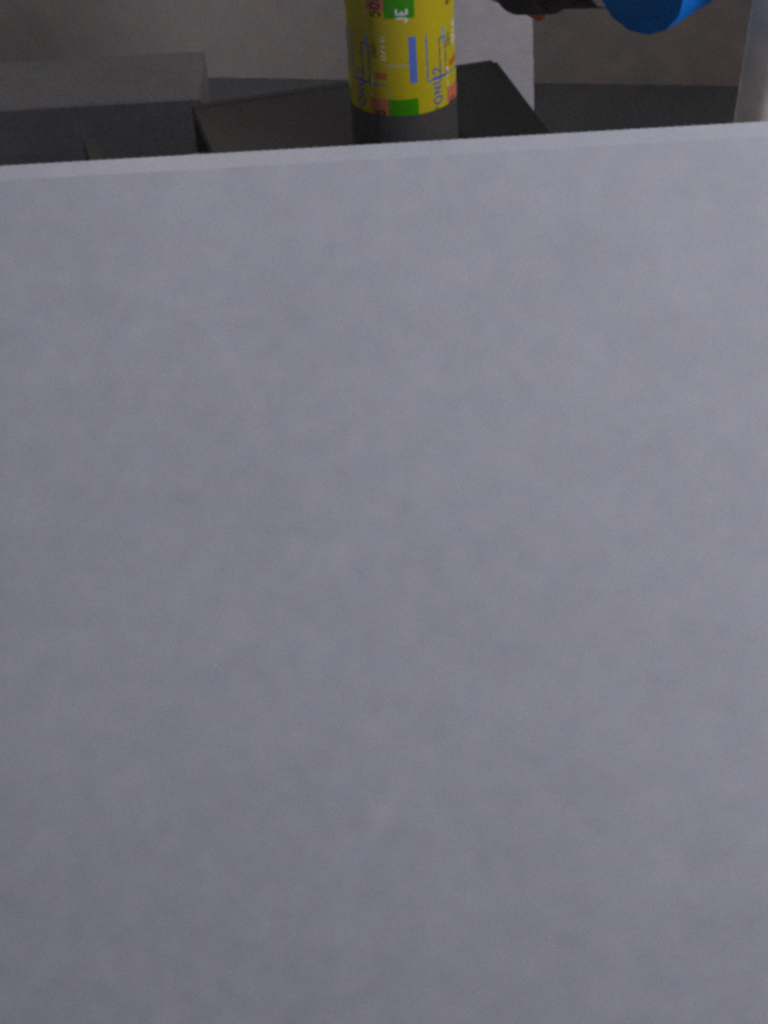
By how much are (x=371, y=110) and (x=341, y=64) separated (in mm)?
3150

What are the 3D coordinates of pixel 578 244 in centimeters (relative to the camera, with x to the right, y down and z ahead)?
(11.4, -15.7, 137.6)

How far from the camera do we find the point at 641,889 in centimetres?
166.1

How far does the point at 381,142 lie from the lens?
191.3 cm

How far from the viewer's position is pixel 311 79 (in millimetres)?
5016

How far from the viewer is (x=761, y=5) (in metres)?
1.923

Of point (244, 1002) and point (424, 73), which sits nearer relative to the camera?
point (244, 1002)

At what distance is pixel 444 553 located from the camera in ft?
4.909

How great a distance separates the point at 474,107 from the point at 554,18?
9.670ft

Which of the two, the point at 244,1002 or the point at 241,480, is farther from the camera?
the point at 244,1002

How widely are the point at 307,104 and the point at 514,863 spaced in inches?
28.49

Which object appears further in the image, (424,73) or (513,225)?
(424,73)

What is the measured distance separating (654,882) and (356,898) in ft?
0.691

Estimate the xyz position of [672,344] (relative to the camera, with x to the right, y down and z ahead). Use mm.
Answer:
(174, -101, 1415)

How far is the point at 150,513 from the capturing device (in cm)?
147.4

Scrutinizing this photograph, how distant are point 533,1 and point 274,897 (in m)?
0.845

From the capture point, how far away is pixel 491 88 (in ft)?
6.659

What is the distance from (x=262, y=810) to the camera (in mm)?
1612

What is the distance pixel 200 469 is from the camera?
4.779 ft

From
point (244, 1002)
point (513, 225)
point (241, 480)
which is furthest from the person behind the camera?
point (244, 1002)

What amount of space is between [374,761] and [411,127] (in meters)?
0.573

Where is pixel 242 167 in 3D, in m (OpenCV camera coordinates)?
(-0.081, -0.197, 1.344)

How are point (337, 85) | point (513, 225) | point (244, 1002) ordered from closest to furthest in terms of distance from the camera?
point (513, 225) < point (244, 1002) < point (337, 85)
